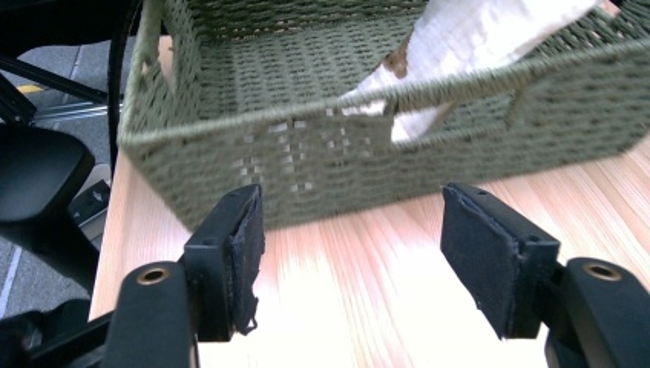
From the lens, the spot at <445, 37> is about 0.216 m away.
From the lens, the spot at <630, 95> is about 0.229 m away.
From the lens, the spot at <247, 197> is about 0.095 m away.
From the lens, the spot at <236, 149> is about 0.189 m away.
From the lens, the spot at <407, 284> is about 0.239 m away.
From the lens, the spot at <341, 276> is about 0.244 m away.
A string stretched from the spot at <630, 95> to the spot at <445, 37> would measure 0.138 m.
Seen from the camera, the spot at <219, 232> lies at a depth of 0.075 m.
